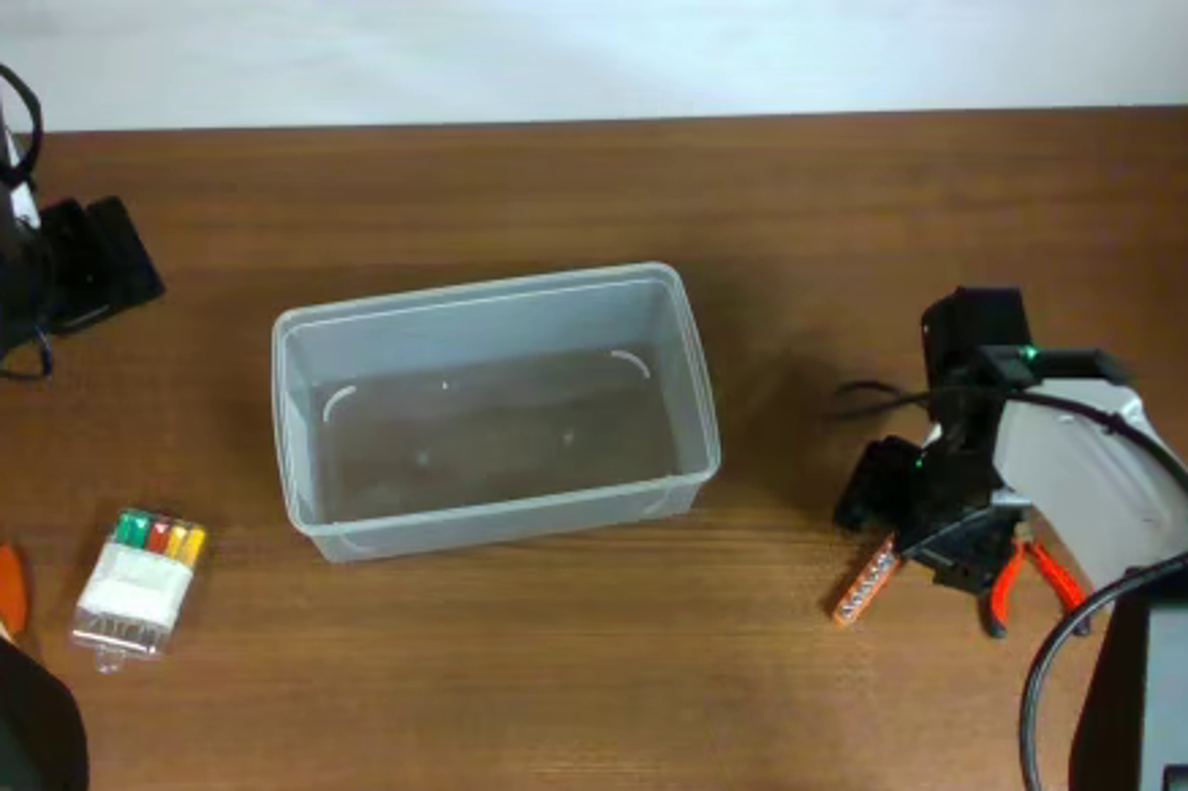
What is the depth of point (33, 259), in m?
0.662
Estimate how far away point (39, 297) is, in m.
0.685
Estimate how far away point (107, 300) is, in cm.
72.7
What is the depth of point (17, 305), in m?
0.679
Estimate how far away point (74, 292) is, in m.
0.726
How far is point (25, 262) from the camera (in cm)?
65.0
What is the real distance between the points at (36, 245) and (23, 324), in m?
0.056
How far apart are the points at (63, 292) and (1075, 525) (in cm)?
55.9
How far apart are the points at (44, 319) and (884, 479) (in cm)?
54.2
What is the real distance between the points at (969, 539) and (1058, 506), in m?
0.222
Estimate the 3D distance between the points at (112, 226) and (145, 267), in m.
0.034
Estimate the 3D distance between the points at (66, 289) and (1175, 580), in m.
0.591
